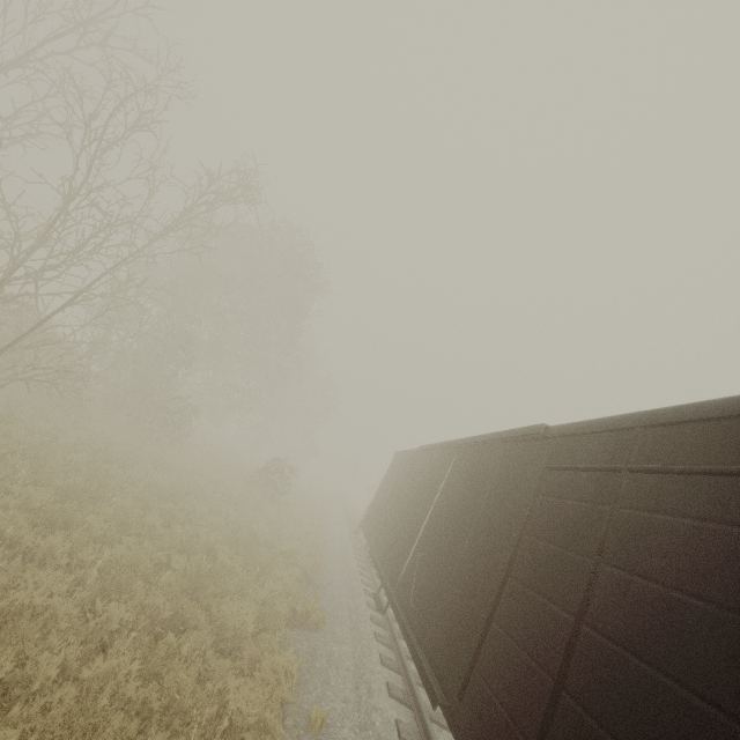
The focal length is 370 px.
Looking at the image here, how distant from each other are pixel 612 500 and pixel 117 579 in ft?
22.5

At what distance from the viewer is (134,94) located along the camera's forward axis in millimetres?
11609

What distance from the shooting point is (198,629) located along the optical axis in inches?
240

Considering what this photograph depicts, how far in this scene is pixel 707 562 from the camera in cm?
243

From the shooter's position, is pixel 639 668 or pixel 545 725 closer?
pixel 639 668

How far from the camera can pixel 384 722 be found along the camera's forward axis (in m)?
5.62

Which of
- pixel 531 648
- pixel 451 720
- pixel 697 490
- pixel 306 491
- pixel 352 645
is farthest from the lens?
pixel 306 491

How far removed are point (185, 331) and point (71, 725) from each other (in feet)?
59.2

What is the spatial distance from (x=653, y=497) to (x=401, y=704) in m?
6.00

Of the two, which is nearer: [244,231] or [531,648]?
[531,648]

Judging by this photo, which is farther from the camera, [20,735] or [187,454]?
[187,454]

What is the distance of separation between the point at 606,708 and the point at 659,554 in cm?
111

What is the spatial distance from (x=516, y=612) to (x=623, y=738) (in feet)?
5.17

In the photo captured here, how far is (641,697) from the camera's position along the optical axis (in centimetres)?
238

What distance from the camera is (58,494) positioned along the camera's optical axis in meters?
8.05

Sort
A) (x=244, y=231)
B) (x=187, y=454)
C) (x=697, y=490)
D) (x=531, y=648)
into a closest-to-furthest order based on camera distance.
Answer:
(x=697, y=490), (x=531, y=648), (x=187, y=454), (x=244, y=231)

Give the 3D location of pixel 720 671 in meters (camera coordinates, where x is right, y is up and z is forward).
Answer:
(1.97, -1.69, 2.08)

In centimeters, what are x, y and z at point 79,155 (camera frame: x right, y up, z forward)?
(-758, 559, 964)

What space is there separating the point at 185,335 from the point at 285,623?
15.6 m

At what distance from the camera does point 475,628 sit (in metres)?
4.45

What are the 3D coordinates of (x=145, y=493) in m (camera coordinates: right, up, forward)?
(-6.08, -3.33, 10.01)

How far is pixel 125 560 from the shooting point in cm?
650
